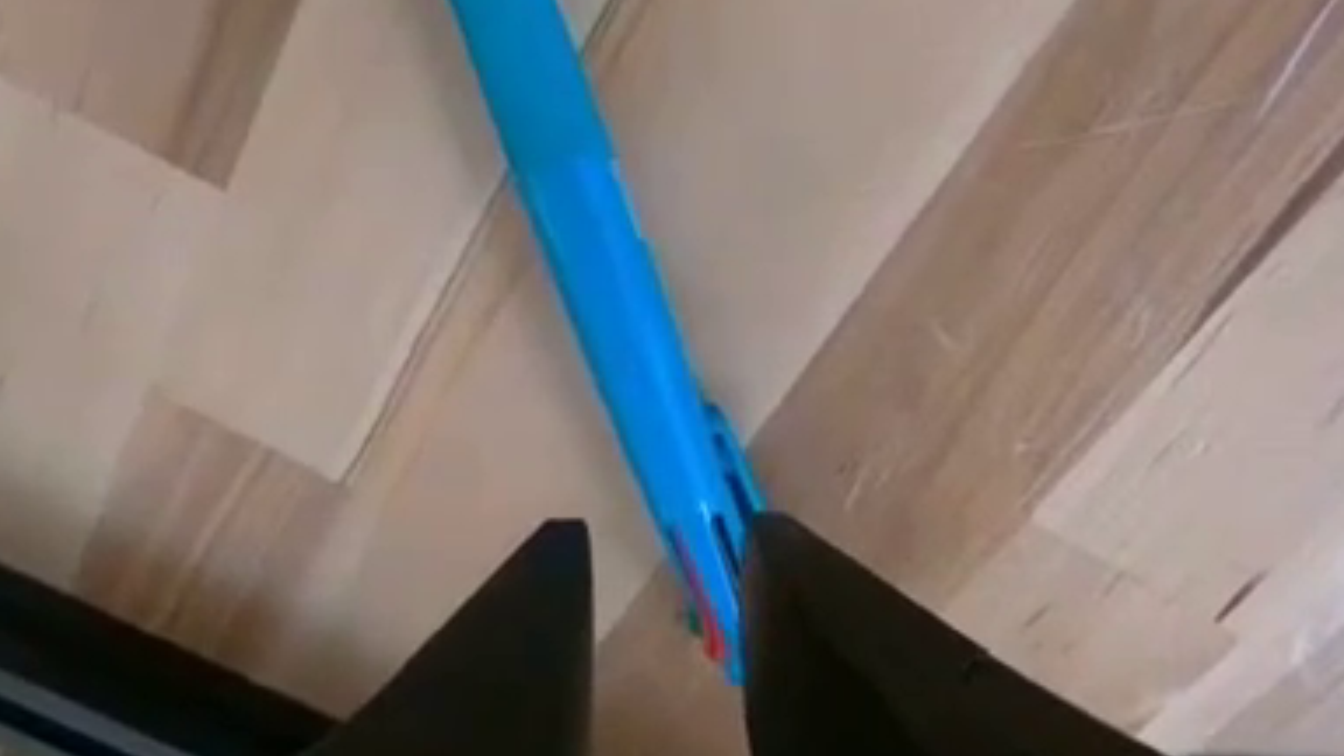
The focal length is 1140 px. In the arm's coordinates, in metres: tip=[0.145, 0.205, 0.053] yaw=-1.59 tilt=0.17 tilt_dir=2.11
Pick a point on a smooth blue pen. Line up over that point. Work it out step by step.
Smooth blue pen: at (575, 225)
Where the gripper would land: (688, 323)
Gap right in the picture ≈ -0.015 m
Gap up in the picture ≈ 0.015 m
Picture right, in the arm's axes = (cos(yaw), sin(yaw)) = (cos(-1.59), sin(-1.59)) = (-0.019, -1.000)
Picture up, in the arm's axes = (-sin(yaw), cos(yaw)) = (1.000, -0.019)
Move = gap right × picture right + gap up × picture up = -0.015 × (-0.019, -1.000) + 0.015 × (1.000, -0.019) = (0.015, 0.015) m
Target = tip + move = (0.145, 0.205) + (0.015, 0.015) = (0.160, 0.220) m
Distance to move = √(0.015² + 0.015²) = 0.021 m
Already lined up (within 0.02 m)? 0.021 ≥ 0.02, so no
